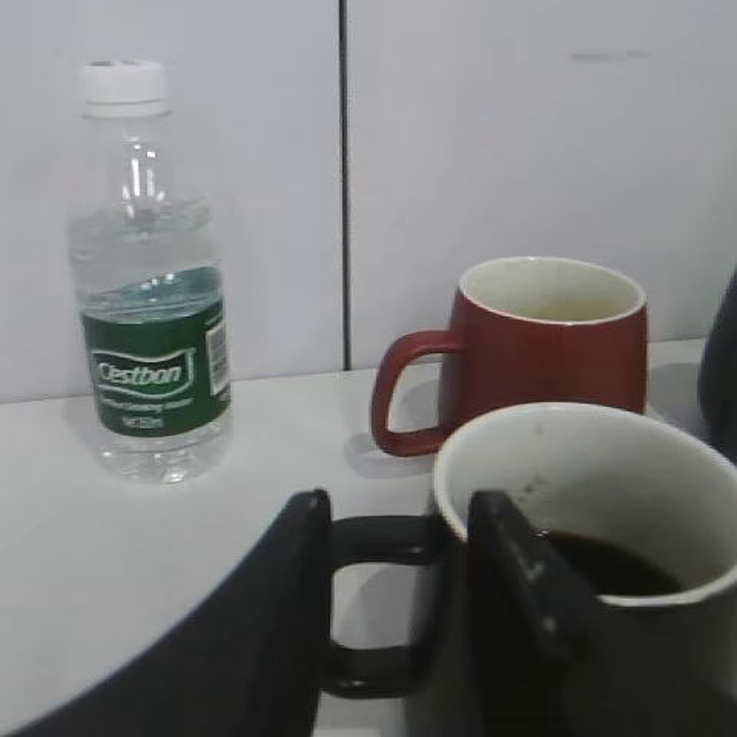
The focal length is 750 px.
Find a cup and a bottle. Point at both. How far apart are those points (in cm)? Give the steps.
Cup: at (542, 329), depth ≈ 29.0 cm
Bottle: at (143, 249), depth ≈ 30.2 cm
Difference across the image ≈ 16.0 cm
Depth difference = 30.2 − 29.0 = 1.2 cm
Straight-line distance = √(difference across the image² + depth difference²) = √(16.0² + 1.2²) = 16.0 cm
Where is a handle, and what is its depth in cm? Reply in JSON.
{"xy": [413, 346], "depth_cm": 31.2}
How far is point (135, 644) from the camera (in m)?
0.26
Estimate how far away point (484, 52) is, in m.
0.38
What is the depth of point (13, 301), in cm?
38.3
